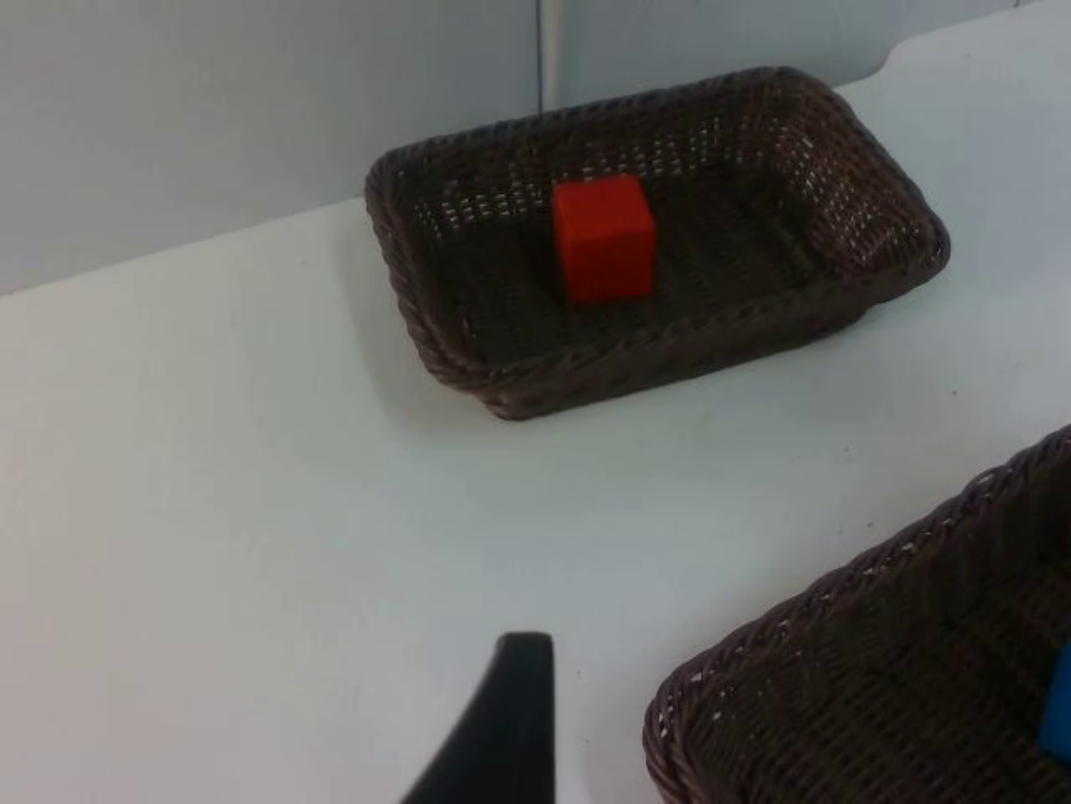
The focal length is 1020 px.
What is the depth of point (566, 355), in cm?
50.7
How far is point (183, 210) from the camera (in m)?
0.639
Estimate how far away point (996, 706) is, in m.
0.461
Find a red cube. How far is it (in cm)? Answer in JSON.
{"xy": [604, 225], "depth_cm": 56.4}
